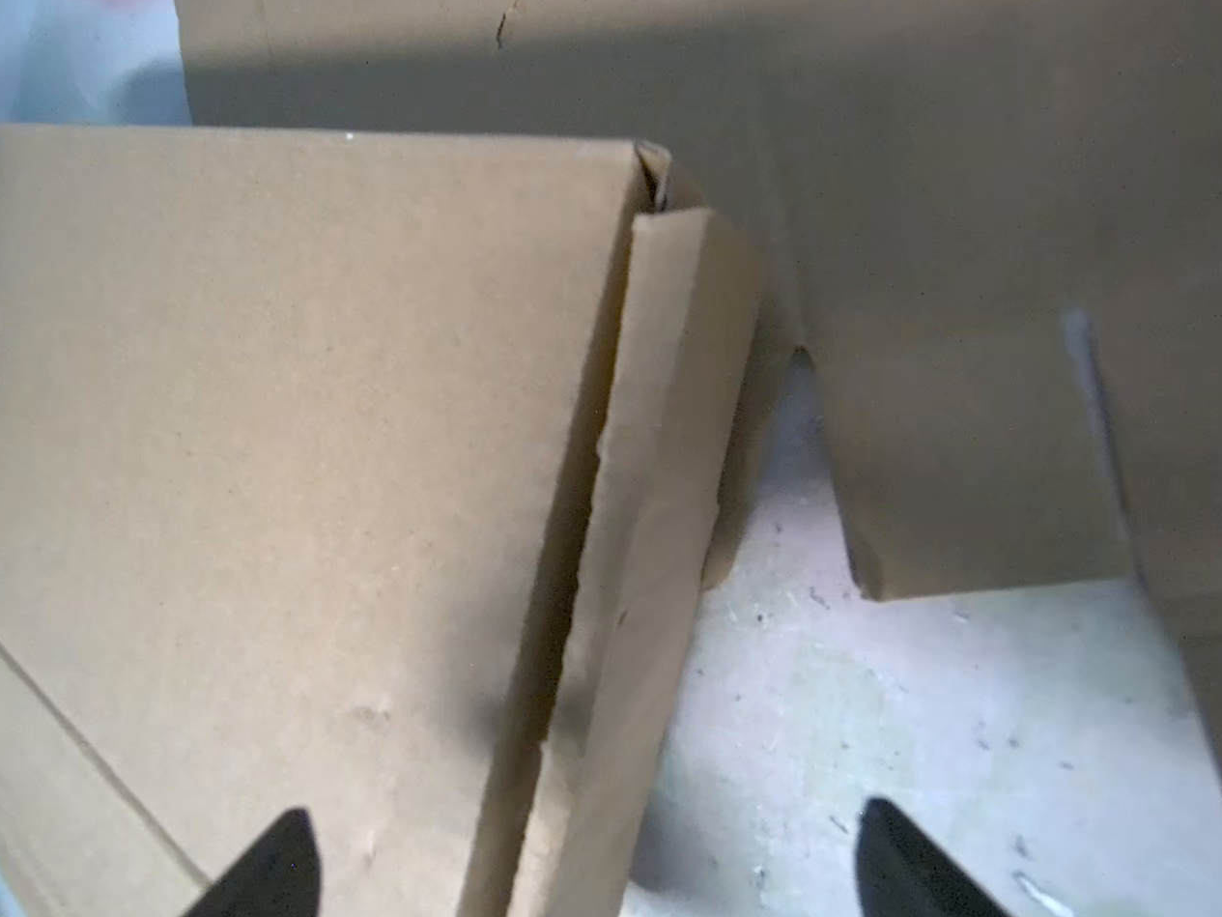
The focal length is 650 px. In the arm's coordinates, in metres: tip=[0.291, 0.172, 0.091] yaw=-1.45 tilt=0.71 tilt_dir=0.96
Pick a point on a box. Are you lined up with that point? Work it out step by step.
Box: at (352, 384)
Where the gripper would land if lowered vertically: (741, 680)
Error right in the image: about -0.058 m
Error up in the image: about 0.065 m
Image right, in the arm's axes = (cos(yaw), sin(yaw)) = (cos(-1.45), sin(-1.45)) = (0.121, -0.993)
Image up, in the arm's axes = (-sin(yaw), cos(yaw)) = (0.993, 0.121)
Move = error right * image right + error up * image up = -0.058 * (0.121, -0.993) + 0.065 * (0.993, 0.121) = (0.058, 0.065) m
Target = tip + move = (0.291, 0.172) + (0.058, 0.065) = (0.349, 0.237) m
Length of the move = sqrt(0.058^2 + 0.065^2) = 0.087 m
Lined up (within 0.02 m)? 0.087 >= 0.02, so no
